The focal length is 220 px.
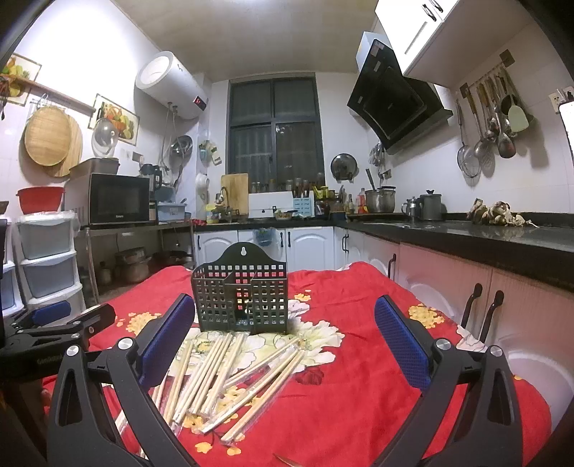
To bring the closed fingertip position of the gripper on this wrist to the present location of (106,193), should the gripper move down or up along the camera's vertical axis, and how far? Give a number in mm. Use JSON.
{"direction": "up", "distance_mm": 251}

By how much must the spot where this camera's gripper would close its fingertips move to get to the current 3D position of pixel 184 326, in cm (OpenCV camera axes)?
(-5.0, 0.8, -3.6)

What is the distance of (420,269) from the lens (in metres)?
0.486

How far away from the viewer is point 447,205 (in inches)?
39.57

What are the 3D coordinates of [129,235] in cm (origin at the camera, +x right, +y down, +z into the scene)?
(-125.1, -0.4, 145.4)

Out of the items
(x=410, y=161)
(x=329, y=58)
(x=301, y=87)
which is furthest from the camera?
(x=301, y=87)

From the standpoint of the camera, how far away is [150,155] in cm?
167.8

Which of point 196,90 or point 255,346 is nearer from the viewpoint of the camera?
point 255,346

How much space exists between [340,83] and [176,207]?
2.391m

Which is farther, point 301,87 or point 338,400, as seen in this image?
point 301,87

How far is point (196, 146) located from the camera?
210.0cm

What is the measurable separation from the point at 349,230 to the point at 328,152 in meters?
1.340

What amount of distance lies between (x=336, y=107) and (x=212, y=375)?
108.36 inches

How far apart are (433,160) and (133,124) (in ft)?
7.503

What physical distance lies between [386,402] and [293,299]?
0.361 m

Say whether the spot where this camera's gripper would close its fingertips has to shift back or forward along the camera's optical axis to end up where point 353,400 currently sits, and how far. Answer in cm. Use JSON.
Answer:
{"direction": "forward", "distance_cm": 6.4}

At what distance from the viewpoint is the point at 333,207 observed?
221.8cm

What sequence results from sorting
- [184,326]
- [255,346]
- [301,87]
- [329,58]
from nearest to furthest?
[184,326] → [255,346] → [329,58] → [301,87]

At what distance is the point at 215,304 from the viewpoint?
14.77 inches

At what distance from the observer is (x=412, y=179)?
140.3 centimetres

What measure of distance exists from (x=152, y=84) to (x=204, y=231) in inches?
55.45

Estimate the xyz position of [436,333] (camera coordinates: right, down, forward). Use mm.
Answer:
(253, 164, 278)

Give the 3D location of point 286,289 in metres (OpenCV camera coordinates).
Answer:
(0.003, 0.091, 0.368)

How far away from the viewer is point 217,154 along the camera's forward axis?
2.387 metres

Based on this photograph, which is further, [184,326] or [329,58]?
[329,58]

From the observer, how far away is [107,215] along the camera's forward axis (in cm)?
84.8

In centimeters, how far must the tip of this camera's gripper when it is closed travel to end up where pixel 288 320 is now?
31.6
